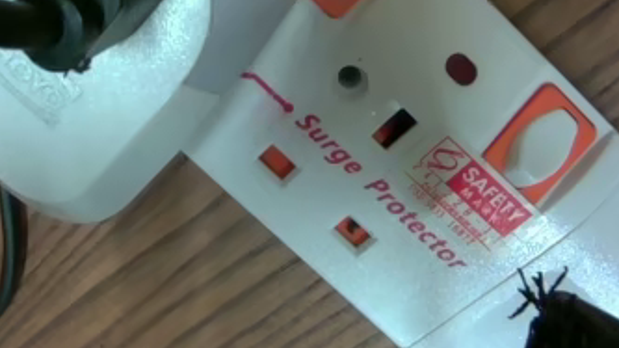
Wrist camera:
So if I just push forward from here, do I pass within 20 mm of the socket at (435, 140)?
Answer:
No.
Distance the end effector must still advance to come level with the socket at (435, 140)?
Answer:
About 33 mm.
